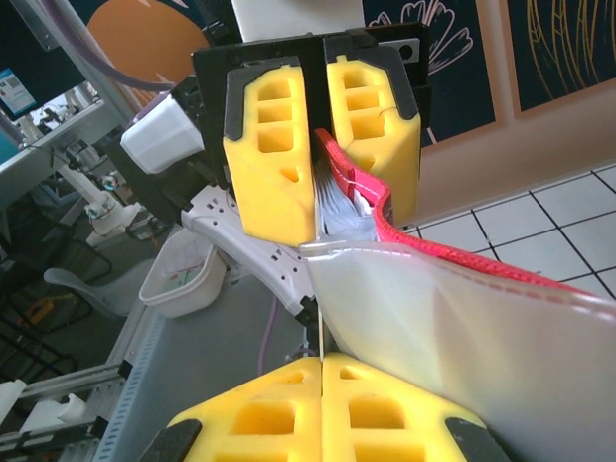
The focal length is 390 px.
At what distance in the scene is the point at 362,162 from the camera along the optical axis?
110mm

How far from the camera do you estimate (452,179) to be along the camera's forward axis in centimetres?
74.8

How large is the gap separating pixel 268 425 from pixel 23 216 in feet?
11.707

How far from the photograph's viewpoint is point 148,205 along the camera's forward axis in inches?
18.60

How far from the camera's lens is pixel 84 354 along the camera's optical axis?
7.839ft

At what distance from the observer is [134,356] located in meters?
0.801

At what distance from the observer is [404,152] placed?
0.114 metres

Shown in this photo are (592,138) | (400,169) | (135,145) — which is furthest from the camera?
(592,138)

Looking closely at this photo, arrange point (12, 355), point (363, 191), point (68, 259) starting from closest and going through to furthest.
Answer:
1. point (363, 191)
2. point (12, 355)
3. point (68, 259)

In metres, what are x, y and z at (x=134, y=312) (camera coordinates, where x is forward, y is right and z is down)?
(0.928, -0.411, 0.193)

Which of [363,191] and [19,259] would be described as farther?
[19,259]

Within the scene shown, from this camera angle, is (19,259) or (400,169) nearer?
(400,169)

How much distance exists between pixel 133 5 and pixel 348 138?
0.633 m

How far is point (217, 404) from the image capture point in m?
0.068

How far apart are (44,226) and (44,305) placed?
62.3 centimetres

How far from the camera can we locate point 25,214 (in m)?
2.954

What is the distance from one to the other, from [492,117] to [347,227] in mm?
698

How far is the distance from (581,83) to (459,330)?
0.767 m

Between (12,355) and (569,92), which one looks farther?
(12,355)

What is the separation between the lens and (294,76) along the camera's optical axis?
0.133m

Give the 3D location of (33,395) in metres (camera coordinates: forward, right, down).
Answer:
(0.808, -0.569, 0.341)

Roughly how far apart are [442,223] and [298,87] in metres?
0.635

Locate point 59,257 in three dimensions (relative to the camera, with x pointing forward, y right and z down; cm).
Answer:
(281.6, -179.1, 19.3)
